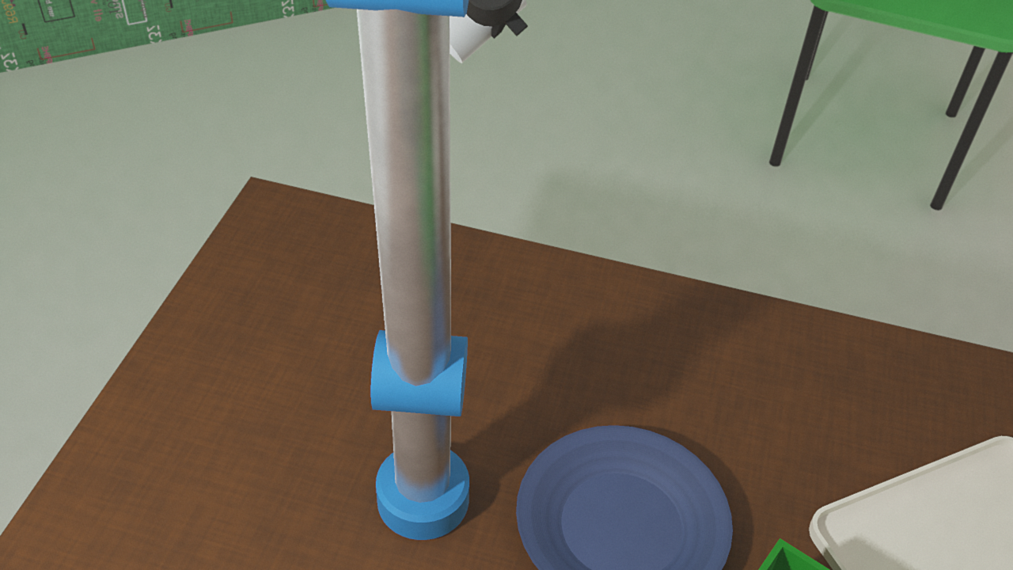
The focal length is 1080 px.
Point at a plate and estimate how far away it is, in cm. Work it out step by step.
Location: (622, 505)
Edge pixels: (517, 497), (726, 497)
Size in pixels = 726 - 517 = 209 px
True size: about 17.5 cm
Depth = focal length * true size / size in pixels = 1080 * 17.5 / 209 = 90.4 cm
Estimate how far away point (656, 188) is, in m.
2.499
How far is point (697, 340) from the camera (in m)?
1.051
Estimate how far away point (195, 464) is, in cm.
92.7
